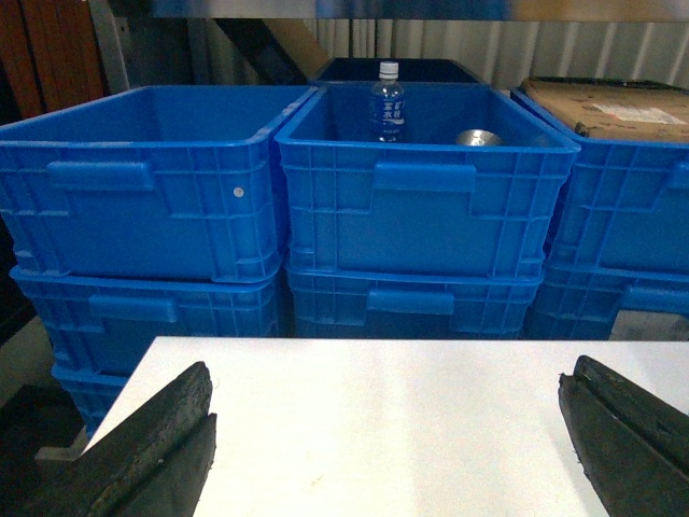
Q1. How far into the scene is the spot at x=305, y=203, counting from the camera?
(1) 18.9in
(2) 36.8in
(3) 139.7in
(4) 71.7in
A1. (1)

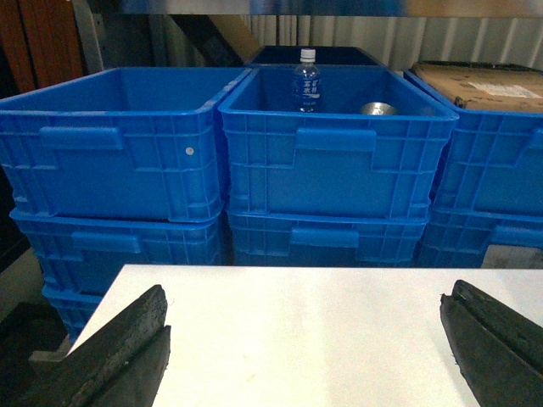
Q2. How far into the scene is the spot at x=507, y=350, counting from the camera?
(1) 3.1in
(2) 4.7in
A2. (1)

